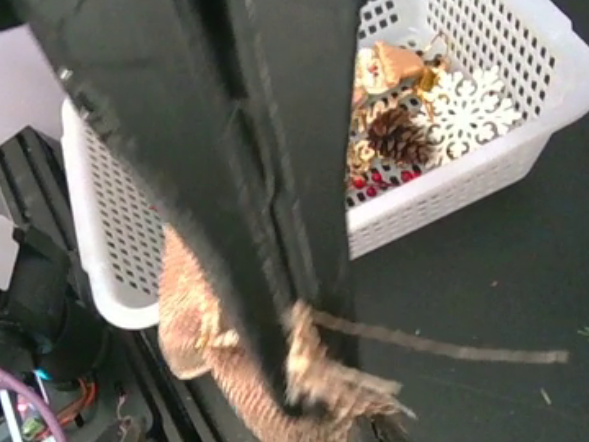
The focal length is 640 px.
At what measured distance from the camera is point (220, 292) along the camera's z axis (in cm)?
9.3

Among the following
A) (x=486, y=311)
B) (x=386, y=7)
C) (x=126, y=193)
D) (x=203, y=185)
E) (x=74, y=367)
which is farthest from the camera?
(x=386, y=7)

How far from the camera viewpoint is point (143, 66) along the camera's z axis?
79 mm

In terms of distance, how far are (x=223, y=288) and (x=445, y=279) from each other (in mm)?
393

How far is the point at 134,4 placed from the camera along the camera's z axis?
7.7 centimetres

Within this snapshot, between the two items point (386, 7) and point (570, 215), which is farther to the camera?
point (386, 7)

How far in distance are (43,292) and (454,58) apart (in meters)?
0.374

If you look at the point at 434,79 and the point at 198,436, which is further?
the point at 434,79

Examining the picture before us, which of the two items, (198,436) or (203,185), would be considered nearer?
(203,185)

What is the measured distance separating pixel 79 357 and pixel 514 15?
397mm

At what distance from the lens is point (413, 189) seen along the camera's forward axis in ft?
1.277

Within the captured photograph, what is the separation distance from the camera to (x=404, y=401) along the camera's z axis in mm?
430

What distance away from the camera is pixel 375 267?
48.5 centimetres

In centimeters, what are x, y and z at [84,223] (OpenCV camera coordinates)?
(-15.2, 0.2, 45.2)

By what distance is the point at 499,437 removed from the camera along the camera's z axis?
1.318 feet

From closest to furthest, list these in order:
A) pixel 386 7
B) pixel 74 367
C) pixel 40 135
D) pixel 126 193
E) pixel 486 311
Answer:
pixel 486 311
pixel 74 367
pixel 126 193
pixel 386 7
pixel 40 135

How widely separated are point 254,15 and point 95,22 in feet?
0.065

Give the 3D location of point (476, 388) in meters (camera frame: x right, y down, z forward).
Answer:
(0.115, 0.107, 0.420)

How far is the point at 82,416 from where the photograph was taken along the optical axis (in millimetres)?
486

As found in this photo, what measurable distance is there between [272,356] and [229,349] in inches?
1.20

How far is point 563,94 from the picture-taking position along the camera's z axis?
16.26 inches

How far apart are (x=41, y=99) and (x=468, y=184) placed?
0.491 meters

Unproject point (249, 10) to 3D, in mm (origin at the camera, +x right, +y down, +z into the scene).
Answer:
(-6, -27, 81)
